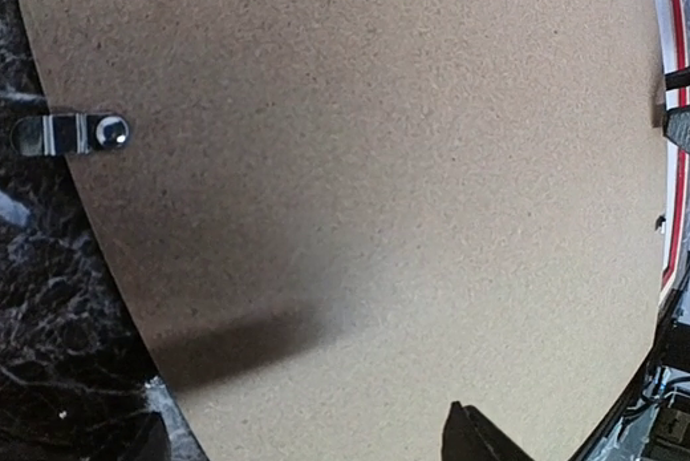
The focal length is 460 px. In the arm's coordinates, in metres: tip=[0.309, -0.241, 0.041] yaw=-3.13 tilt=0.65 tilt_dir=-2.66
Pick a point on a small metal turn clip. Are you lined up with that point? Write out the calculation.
Small metal turn clip: at (64, 133)
Going straight down, the gripper lands at: (257, 392)
Gap right in the image ≈ -0.040 m
Gap up in the image ≈ 0.068 m
Image right, in the arm's axes = (cos(yaw), sin(yaw)) = (cos(-3.13), sin(-3.13)) = (-1.000, -0.012)
Image up, in the arm's axes = (-sin(yaw), cos(yaw)) = (0.012, -1.000)
Move = gap right * image right + gap up * image up = -0.040 * (-1.000, -0.012) + 0.068 * (0.012, -1.000) = (0.041, -0.068) m
Target = tip + move = (0.309, -0.241) + (0.041, -0.068) = (0.350, -0.309) m
Distance to move = sqrt(0.041^2 + (-0.068)^2) = 0.079 m
Lined up (within 0.02 m)? 0.079 >= 0.02, so no
